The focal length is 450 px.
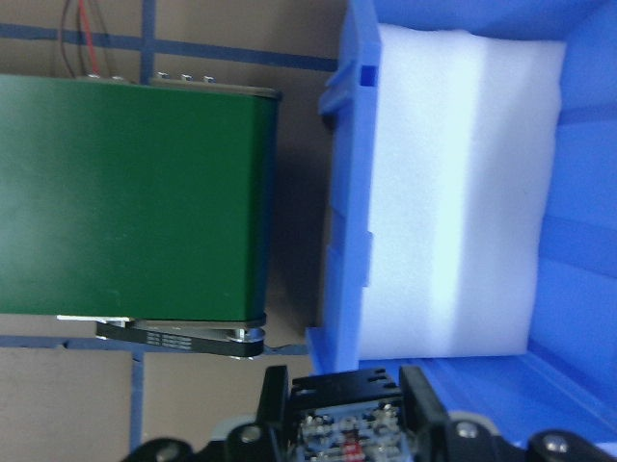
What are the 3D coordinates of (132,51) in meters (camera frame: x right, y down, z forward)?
(-0.134, -0.135, 0.336)

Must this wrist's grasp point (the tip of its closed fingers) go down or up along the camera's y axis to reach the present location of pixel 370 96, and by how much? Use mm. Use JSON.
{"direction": "up", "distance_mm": 128}

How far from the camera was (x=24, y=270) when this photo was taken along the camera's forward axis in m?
0.28

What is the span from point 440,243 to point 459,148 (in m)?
0.08

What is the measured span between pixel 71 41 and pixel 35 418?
30.2cm

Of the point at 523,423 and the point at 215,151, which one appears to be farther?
the point at 523,423

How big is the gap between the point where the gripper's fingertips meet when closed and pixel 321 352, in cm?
17.7

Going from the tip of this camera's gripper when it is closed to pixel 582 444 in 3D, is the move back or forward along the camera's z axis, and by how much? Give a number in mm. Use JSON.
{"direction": "back", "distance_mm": 57}

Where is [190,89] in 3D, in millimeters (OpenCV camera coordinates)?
(-76, -90, 283)

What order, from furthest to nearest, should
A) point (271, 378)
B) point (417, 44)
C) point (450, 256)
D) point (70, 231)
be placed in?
point (450, 256) → point (417, 44) → point (70, 231) → point (271, 378)

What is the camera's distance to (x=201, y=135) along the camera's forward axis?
28.6 cm

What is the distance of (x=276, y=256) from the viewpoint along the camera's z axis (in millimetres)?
373

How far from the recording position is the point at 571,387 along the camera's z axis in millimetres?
343

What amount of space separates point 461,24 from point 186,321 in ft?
0.98

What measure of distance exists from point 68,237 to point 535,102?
362mm

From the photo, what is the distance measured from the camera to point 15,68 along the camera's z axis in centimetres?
32.7

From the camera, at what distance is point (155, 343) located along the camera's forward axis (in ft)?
1.03

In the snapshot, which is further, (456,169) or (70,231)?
(456,169)

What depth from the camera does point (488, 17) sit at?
33.7 cm

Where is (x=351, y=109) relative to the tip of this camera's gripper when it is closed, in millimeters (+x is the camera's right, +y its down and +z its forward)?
(11, -126, 90)

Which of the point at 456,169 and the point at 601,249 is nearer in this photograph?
the point at 601,249

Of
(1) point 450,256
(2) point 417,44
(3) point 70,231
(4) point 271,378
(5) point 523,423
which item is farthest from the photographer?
(1) point 450,256

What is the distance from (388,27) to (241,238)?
19.7 centimetres

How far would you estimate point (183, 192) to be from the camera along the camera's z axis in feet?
0.95

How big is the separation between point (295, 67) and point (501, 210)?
0.21 m

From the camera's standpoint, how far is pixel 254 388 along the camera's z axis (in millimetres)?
388

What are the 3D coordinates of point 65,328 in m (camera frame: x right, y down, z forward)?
(-0.198, 0.079, 0.361)
